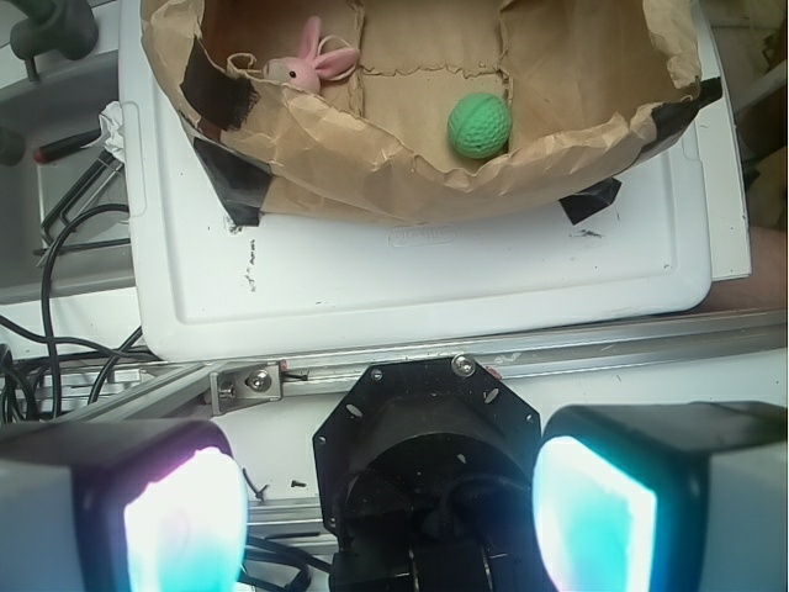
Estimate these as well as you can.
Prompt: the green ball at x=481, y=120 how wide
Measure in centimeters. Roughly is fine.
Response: 4

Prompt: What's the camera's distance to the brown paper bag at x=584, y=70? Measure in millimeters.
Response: 274

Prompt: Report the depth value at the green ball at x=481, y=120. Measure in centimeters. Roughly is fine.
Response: 25

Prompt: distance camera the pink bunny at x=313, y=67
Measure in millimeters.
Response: 266

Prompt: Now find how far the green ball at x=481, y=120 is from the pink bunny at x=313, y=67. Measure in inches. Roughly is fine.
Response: 5

